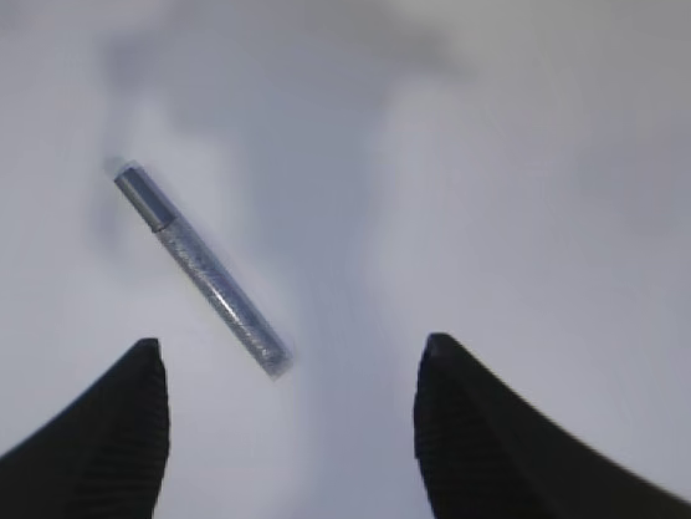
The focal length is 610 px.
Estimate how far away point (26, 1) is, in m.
0.289
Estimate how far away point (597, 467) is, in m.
0.075
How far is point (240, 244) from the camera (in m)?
0.315
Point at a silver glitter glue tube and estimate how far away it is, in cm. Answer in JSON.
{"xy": [153, 205], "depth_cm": 29.6}
